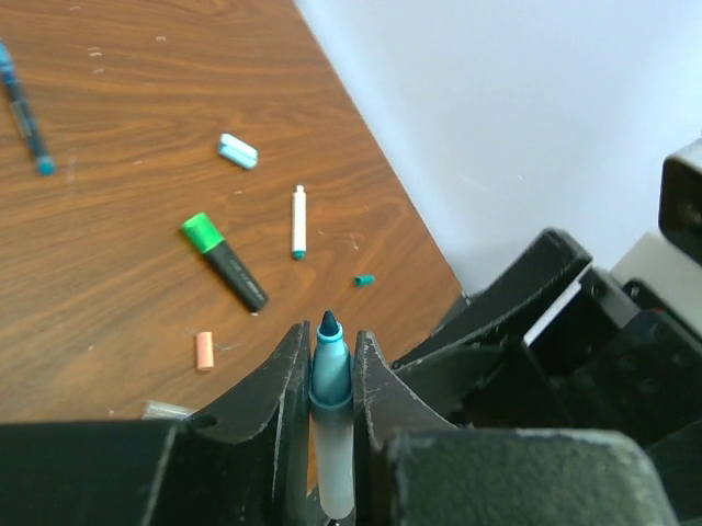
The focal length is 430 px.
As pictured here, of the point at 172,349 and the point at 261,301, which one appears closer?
the point at 172,349

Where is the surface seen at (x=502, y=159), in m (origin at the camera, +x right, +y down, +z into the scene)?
(0.249, -0.184, 0.733)

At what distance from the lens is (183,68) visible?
478 millimetres

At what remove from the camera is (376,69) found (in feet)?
2.593

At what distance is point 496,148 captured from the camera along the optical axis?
28.84 inches

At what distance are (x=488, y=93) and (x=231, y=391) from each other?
0.739 meters

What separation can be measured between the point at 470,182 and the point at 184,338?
585 mm

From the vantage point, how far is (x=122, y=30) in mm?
436

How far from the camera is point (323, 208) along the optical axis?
563 mm

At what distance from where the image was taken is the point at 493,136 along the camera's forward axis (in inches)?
28.70

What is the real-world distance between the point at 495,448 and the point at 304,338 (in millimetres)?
98

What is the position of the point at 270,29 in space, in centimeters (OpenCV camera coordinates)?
(-13.6, -36.8, 65.6)

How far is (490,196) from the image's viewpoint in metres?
0.764

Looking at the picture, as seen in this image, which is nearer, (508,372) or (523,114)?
(508,372)

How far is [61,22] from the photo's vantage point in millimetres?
387

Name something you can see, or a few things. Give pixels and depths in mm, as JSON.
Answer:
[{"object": "salmon-pink cap", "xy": [204, 350], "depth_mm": 351}, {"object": "light blue cap", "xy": [237, 151], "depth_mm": 467}, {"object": "green-capped marker", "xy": [225, 260], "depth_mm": 395}, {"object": "white pen", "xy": [298, 221], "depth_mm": 507}, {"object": "tiny teal cap", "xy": [364, 281], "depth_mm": 553}]

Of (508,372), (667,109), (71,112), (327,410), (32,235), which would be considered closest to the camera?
(327,410)

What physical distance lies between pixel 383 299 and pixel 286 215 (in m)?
0.176
